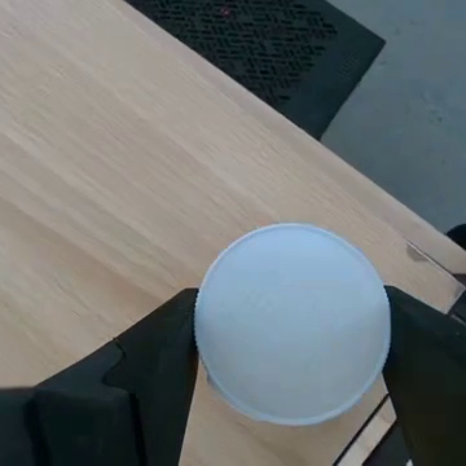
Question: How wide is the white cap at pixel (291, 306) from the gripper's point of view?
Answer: 43 mm

